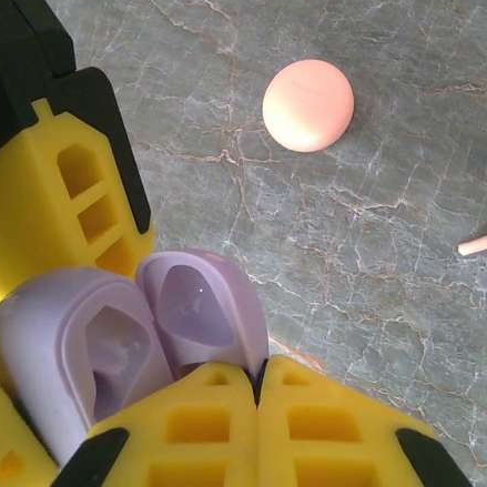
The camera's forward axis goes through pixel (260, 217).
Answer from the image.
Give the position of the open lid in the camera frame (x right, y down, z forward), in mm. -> -13, 17, 83
